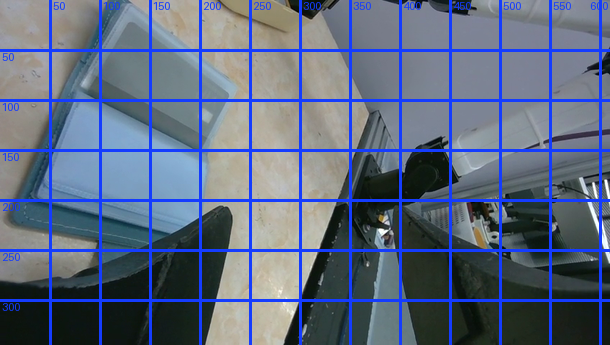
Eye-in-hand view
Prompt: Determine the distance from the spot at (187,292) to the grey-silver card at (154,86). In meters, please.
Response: about 0.163 meters

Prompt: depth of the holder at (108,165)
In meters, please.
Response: about 0.179 meters

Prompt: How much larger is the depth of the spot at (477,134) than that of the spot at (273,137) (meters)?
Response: about 0.072 meters

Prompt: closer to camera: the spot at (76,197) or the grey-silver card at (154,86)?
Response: the spot at (76,197)

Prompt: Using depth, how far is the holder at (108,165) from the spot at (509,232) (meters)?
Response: about 1.621 meters

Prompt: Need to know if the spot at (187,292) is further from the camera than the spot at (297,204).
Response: no

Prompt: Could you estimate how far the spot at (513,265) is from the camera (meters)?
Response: about 0.080 meters

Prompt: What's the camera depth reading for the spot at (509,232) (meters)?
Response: about 1.403 meters

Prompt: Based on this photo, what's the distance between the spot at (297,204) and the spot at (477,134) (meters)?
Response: about 0.270 meters

